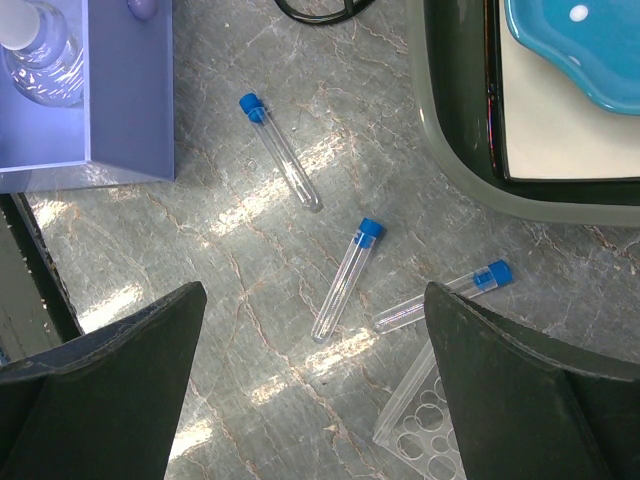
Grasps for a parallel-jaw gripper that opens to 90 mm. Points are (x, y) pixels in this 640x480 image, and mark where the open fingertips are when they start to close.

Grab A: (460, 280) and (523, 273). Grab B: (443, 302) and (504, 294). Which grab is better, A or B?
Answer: A

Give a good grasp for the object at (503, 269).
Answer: [[474, 250], [506, 302]]

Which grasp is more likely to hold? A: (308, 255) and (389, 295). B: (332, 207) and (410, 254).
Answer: B

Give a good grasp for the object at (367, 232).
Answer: [[342, 221], [392, 248]]

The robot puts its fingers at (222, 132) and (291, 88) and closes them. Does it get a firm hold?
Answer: Yes

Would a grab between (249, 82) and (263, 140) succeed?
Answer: Yes

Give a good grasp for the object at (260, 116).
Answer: [[236, 125], [276, 96]]

